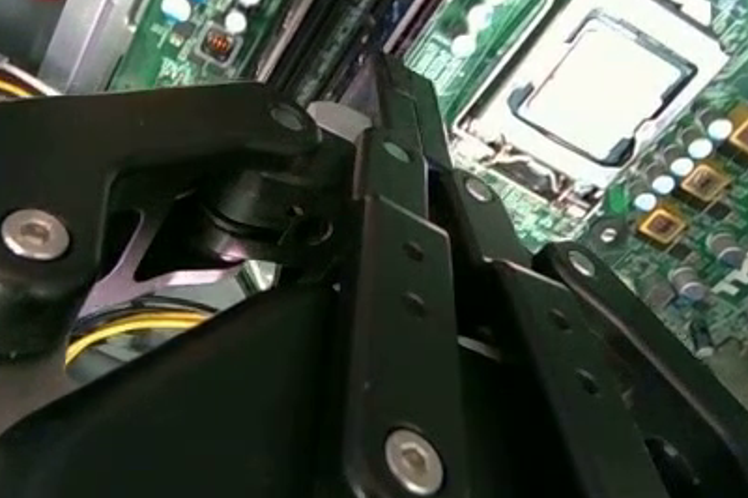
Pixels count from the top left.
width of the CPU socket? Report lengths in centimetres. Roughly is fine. 6 cm
